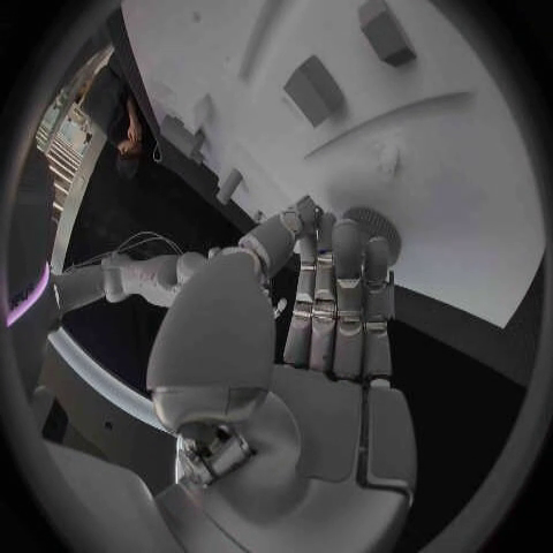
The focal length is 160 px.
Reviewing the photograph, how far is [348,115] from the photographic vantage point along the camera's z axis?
5.7cm

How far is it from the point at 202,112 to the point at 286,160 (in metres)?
0.10

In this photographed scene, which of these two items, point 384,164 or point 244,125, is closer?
point 384,164

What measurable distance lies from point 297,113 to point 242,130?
0.07 m

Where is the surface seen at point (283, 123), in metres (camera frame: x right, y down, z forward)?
(0.004, -0.084, 0.088)

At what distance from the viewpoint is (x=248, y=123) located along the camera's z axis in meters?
0.11

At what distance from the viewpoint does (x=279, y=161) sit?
12.7cm

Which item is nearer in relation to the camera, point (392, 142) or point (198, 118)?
point (392, 142)

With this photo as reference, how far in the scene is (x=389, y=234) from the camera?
0.10 meters

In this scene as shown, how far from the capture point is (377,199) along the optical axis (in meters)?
0.09

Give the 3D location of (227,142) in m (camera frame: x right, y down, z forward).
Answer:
(-0.057, -0.120, 0.146)

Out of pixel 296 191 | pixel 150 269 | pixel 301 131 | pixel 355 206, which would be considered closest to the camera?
pixel 301 131

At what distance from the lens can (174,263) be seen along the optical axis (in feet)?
1.17

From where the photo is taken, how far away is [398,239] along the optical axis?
3.96 inches

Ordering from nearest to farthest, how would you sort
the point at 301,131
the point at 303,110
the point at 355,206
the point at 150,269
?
the point at 303,110 < the point at 301,131 < the point at 355,206 < the point at 150,269

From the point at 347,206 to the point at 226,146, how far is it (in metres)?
0.14

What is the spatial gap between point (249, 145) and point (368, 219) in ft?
0.40

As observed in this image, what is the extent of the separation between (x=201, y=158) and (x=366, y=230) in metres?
0.26

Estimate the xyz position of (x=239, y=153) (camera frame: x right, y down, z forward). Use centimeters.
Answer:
(-4.4, -11.0, 15.3)

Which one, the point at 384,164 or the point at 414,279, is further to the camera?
the point at 414,279

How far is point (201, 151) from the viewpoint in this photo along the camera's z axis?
0.668 feet

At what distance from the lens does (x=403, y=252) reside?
0.366ft

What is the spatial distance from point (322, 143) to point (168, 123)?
7.86 inches
